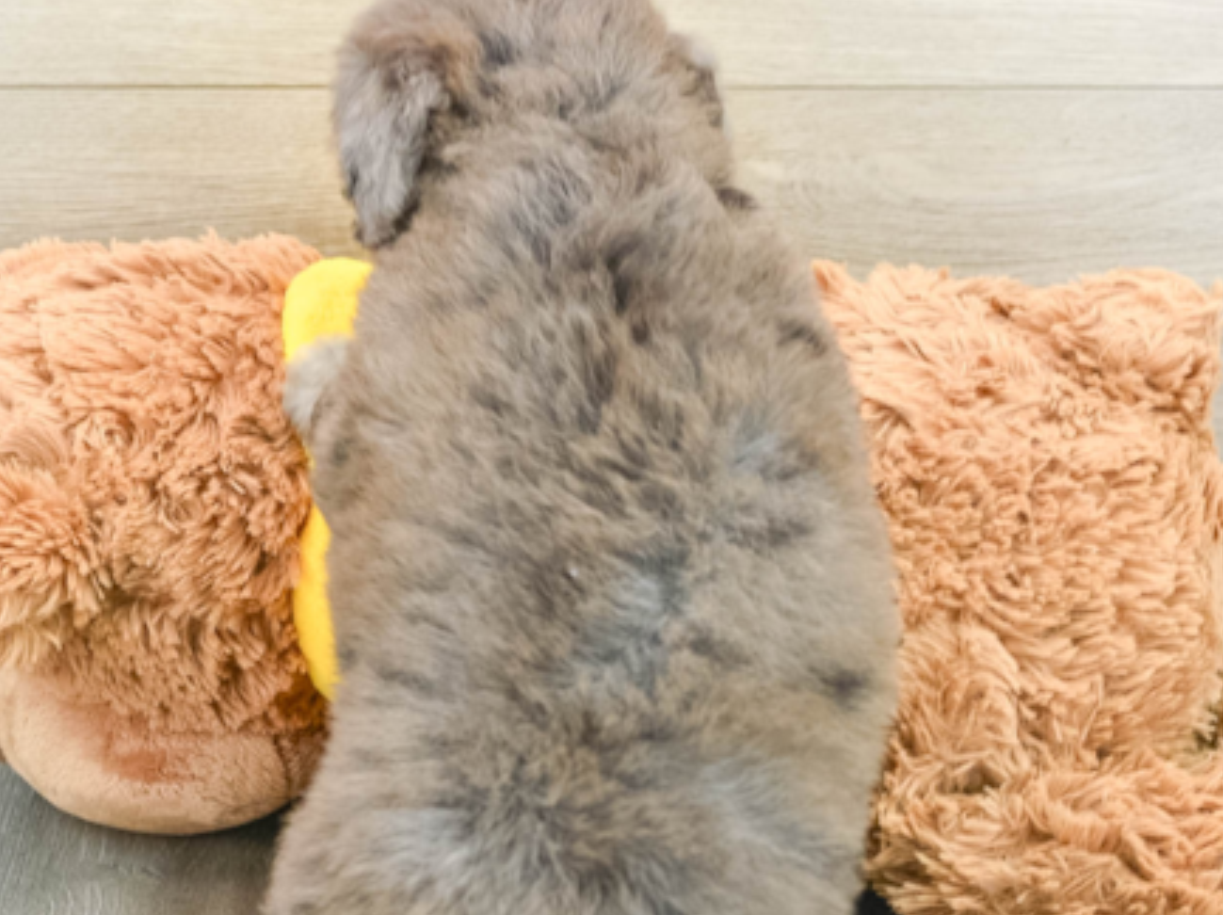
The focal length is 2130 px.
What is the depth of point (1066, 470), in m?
0.582
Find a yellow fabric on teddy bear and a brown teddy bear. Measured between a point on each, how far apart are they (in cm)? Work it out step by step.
Yellow fabric on teddy bear: at (297, 337), depth: about 56.8 cm
Brown teddy bear: at (1029, 704), depth: about 57.7 cm
Offset across the image: about 22.0 cm
Depth offset = 57.7 - 56.8 = 0.9 cm
Total distance = sqrt(offset across the image^2 + depth offset^2) = sqrt(22.0^2 + 0.9^2) = 22.0 cm
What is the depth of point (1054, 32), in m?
0.640
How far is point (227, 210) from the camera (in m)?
0.654
